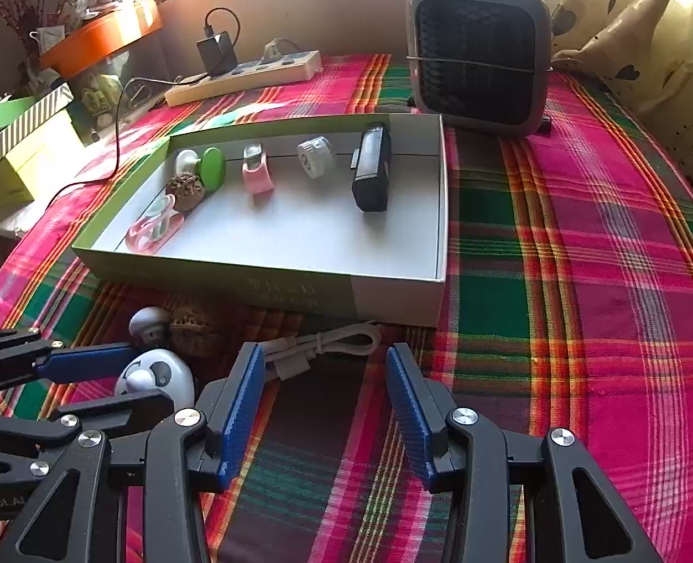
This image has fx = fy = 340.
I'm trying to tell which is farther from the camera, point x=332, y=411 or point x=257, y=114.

point x=257, y=114

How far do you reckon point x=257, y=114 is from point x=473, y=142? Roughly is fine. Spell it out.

twenty-three centimetres

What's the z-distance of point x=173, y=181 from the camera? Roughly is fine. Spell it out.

twenty-two centimetres

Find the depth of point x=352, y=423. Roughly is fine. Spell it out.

thirteen centimetres

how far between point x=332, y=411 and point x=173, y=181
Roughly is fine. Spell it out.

twenty centimetres

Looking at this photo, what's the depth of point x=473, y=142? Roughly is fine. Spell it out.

twenty-five centimetres

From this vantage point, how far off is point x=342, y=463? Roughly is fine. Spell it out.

twelve centimetres

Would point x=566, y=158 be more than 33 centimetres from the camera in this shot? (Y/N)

N

